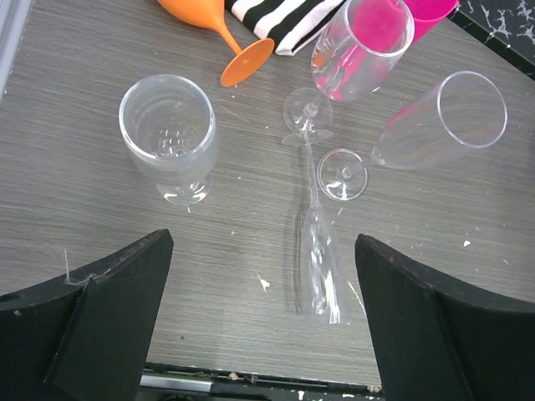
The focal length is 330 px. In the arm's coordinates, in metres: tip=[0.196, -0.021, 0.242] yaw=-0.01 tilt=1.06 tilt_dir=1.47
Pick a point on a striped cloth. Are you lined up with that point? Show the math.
Striped cloth: at (292, 22)
Where the gripper would land, going straight down: (228, 250)
Offset right in the image ~ 0.069 m
Offset up in the image ~ 0.286 m
Image right, in the arm's axes = (cos(yaw), sin(yaw)) = (cos(-0.01), sin(-0.01)) = (1.000, -0.010)
Image up, in the arm's axes = (-sin(yaw), cos(yaw)) = (0.010, 1.000)
Move = offset right * image right + offset up * image up = 0.069 * (1.000, -0.010) + 0.286 * (0.010, 1.000) = (0.072, 0.285) m
Goal = tip + move = (0.196, -0.021) + (0.072, 0.285) = (0.268, 0.264) m
Length of the move = sqrt(0.072**2 + 0.285**2) = 0.294 m
Lined up (within 0.02 m)? 0.294 >= 0.02, so no
